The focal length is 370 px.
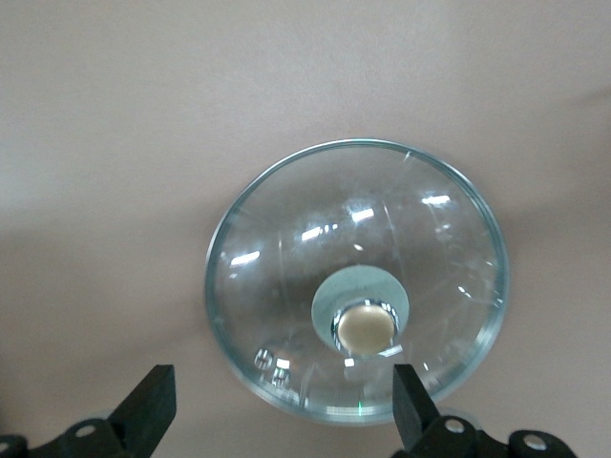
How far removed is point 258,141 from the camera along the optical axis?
26.9cm

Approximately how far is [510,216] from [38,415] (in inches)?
17.00

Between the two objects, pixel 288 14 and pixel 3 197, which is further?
pixel 3 197

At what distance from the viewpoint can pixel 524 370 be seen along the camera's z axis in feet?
1.04

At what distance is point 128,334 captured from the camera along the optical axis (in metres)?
0.30

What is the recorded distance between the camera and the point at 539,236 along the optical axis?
0.944 ft

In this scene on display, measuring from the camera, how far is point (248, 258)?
0.951 feet

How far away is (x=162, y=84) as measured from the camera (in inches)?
10.21

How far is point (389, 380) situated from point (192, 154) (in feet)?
0.81

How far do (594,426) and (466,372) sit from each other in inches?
5.46

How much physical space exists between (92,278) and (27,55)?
0.541 ft

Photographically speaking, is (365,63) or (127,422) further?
(365,63)

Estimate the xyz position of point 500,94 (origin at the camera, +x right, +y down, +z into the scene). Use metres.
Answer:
(0.138, -0.099, 0.263)

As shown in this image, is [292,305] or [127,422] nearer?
[127,422]

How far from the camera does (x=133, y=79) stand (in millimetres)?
258

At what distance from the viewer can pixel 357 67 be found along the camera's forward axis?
0.26 metres

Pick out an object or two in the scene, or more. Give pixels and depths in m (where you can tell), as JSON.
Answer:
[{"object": "smooth tan knob", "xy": [364, 327], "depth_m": 0.238}, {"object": "clear glossy glass lid", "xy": [286, 277]}]

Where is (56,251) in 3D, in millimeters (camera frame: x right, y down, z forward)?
(-197, 14, 288)
